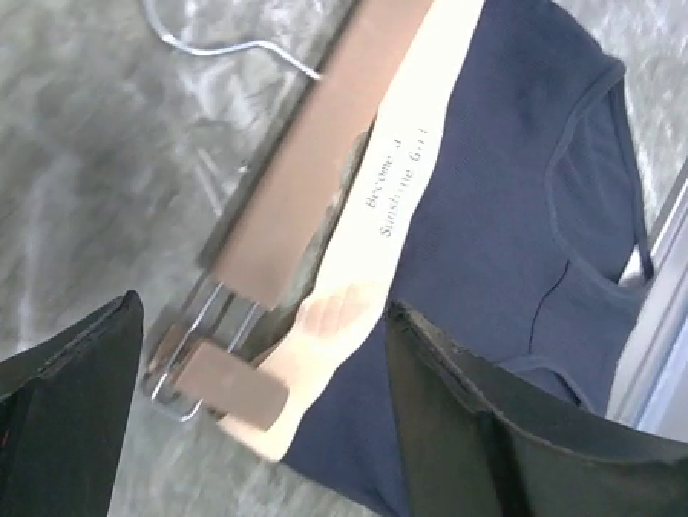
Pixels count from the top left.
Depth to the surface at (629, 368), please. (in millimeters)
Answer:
roughly 418 millimeters
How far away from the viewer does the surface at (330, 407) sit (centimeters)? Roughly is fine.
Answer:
roughly 28 centimeters
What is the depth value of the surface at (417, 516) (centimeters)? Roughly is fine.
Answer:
roughly 12 centimeters
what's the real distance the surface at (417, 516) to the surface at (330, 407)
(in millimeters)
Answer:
roughly 163 millimeters
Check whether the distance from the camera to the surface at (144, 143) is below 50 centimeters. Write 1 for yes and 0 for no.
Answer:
1
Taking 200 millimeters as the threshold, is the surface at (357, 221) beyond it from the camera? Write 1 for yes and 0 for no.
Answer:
1
